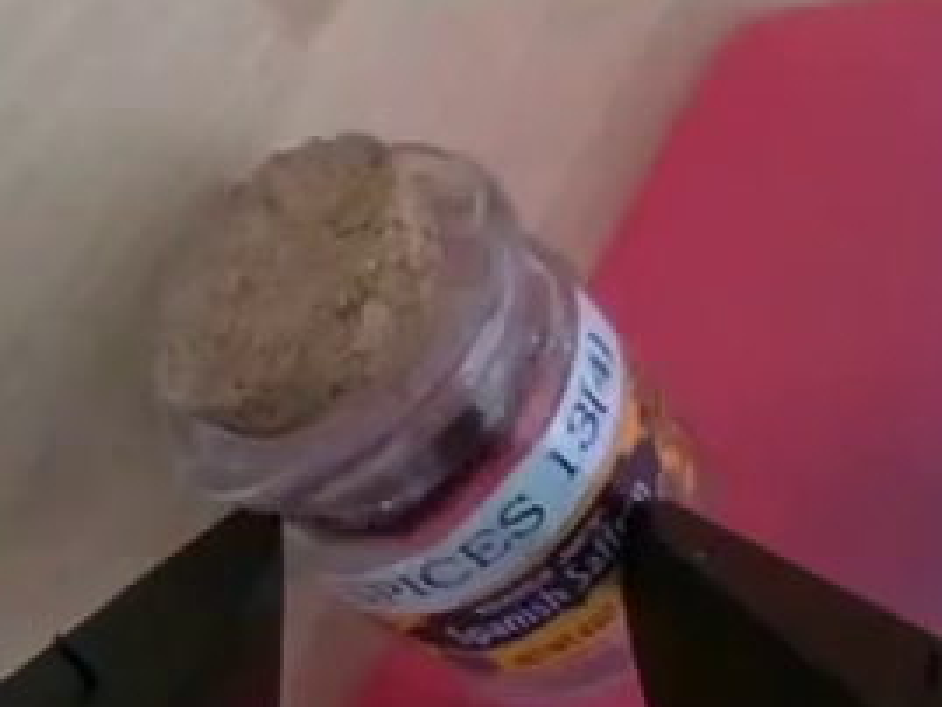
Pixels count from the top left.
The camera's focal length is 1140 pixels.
The width across the small spice jar near (x=407, y=432) works out to 49 millimeters.
In this photo, of the red tray near (x=898, y=316) and the small spice jar near (x=407, y=432), the one closer to the camera is the small spice jar.
